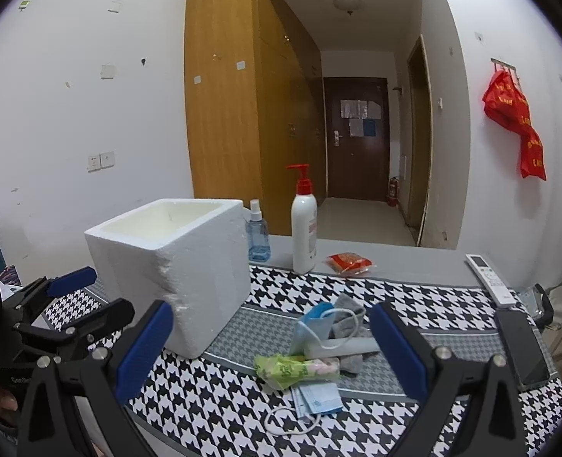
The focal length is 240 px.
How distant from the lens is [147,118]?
3.980 feet

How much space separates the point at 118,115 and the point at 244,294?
1.315 meters

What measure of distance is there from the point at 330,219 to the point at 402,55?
250.5 centimetres

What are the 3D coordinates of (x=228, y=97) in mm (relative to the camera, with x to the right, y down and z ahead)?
(-344, -885, 1391)

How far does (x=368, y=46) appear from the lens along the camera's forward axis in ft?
8.919

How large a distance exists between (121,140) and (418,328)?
1.509 metres

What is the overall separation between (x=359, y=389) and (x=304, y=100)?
271.8cm

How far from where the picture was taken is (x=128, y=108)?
105.8cm

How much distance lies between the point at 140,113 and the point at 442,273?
162.4 cm

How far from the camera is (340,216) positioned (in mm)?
3071

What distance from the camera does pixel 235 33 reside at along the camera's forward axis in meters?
1.189

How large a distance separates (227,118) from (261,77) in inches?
14.54

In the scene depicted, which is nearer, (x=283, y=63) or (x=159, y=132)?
(x=159, y=132)

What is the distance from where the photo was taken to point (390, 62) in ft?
9.200

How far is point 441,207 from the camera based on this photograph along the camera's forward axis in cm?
145.1

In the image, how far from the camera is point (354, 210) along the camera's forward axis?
331.7 centimetres

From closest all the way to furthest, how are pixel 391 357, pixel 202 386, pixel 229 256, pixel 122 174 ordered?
1. pixel 391 357
2. pixel 202 386
3. pixel 229 256
4. pixel 122 174

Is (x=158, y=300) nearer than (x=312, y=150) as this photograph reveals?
Yes

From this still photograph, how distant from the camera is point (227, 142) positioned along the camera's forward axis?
1.521 meters

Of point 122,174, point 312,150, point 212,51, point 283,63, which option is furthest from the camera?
point 312,150

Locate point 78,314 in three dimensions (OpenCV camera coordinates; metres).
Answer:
(-0.385, 0.162, 0.306)

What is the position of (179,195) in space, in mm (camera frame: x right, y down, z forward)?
(-738, -247, 1606)
